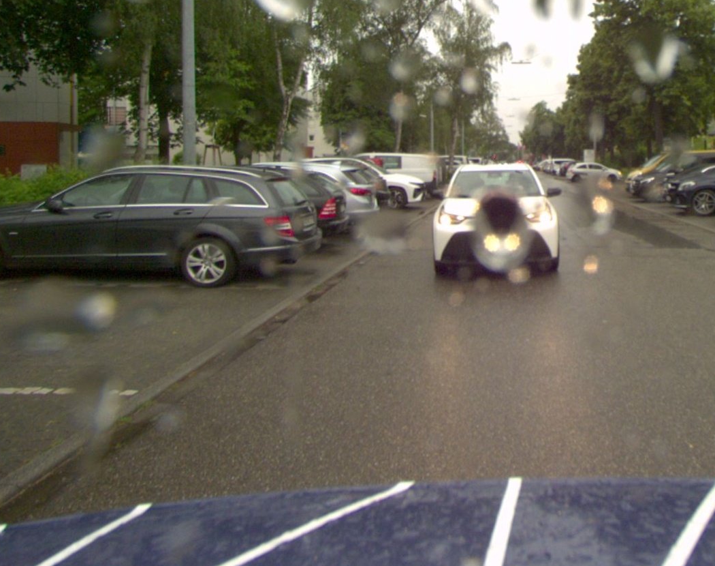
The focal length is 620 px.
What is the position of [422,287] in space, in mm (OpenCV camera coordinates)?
(956, 65, 8614)

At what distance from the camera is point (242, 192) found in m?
8.26

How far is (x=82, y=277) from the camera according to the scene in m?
8.54

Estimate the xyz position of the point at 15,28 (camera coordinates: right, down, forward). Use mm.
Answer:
(-10090, -7949, 21200)

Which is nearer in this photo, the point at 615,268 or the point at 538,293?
the point at 538,293

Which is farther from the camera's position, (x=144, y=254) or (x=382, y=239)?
(x=382, y=239)

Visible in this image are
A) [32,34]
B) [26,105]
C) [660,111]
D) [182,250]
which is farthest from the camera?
[26,105]

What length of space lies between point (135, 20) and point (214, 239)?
1263 cm

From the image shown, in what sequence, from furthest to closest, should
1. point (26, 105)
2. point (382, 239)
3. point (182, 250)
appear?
point (26, 105)
point (382, 239)
point (182, 250)

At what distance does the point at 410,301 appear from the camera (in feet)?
25.6

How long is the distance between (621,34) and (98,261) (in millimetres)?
30773

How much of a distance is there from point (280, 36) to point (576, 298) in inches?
1082

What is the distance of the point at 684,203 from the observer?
50.4 ft

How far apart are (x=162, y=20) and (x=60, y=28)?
562 cm

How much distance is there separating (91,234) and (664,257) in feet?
27.2

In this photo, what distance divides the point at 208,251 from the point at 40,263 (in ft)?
6.34

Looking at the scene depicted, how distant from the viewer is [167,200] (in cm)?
829

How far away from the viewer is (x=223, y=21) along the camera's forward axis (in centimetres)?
1923

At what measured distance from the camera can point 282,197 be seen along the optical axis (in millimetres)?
9060

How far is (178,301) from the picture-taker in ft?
27.1

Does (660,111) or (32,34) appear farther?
(660,111)

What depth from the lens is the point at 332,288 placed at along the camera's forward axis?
29.6 feet

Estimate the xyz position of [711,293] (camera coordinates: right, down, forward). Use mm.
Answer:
(4452, 221, 7164)
